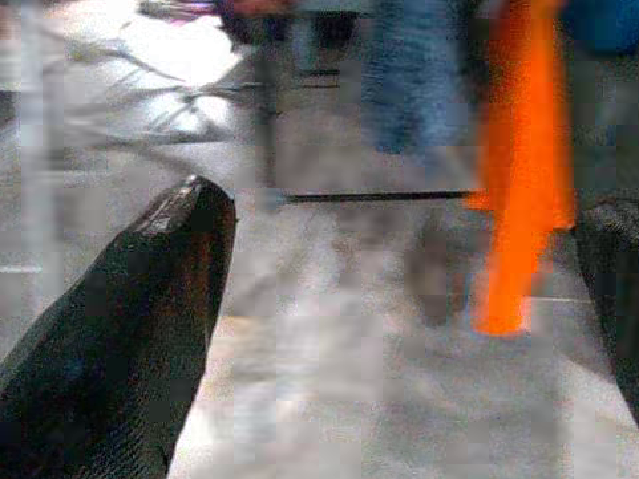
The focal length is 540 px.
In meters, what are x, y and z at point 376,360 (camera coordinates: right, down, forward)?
(0.105, 0.219, 0.992)

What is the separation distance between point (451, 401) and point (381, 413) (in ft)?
0.394

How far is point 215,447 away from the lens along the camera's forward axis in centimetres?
88.5

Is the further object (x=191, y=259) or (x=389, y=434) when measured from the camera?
(x=389, y=434)

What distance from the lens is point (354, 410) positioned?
91.9 centimetres

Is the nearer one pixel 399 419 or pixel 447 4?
pixel 447 4

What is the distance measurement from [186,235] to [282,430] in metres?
0.877

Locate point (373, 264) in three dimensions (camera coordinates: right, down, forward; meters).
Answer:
(0.121, 0.055, 1.189)

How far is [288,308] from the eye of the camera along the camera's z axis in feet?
3.603

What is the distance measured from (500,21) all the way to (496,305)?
0.403 m

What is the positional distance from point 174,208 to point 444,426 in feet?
2.920

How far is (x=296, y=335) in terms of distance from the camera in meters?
1.044

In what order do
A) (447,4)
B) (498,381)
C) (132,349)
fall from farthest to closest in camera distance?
(498,381) > (447,4) > (132,349)

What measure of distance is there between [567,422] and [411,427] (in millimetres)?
260

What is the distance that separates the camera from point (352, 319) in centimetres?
107.0

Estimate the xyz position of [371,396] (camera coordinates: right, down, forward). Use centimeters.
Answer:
(9.0, 26.7, 93.7)

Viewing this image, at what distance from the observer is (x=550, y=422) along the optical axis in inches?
34.71

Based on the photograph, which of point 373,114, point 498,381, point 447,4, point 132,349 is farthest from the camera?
point 498,381

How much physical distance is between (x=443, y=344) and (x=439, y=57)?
0.593 metres

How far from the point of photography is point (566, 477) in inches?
32.12

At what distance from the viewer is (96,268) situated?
7.3 centimetres

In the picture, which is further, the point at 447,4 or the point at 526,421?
the point at 526,421

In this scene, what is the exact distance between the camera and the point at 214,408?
93.6 cm
